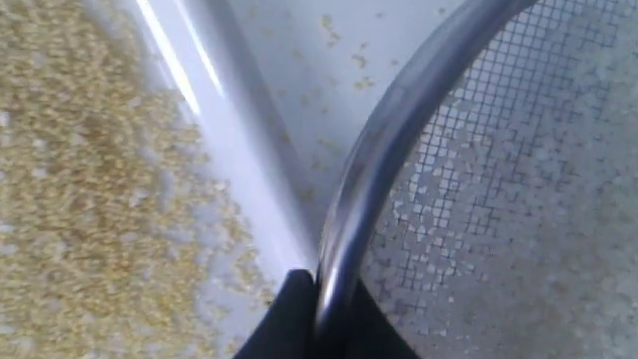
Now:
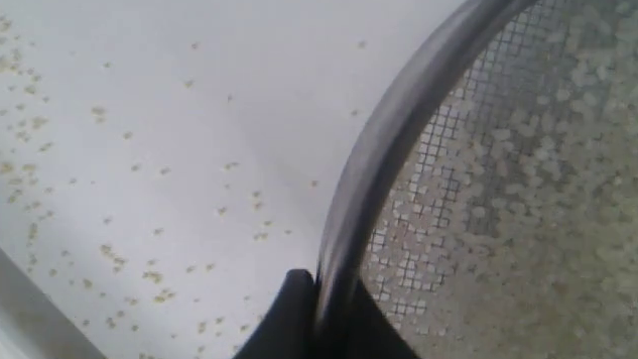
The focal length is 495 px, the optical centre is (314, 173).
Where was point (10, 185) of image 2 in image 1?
out of view
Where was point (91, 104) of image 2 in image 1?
out of view
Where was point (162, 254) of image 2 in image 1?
[374, 41]
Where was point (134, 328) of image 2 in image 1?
[326, 111]
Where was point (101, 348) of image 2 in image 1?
[288, 124]
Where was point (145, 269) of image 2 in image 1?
[354, 52]
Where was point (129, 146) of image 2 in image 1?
out of view
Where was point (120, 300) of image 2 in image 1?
[322, 78]
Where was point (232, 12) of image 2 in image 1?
out of view
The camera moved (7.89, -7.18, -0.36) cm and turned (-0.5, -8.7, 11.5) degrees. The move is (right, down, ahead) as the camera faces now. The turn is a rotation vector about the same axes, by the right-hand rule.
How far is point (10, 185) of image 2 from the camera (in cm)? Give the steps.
Same point in image 1: out of view, so can't triangulate
Depth by eye ≈ 14.8 cm
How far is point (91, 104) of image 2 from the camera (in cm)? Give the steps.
Same point in image 1: out of view, so can't triangulate
Depth by eye ≈ 14.4 cm
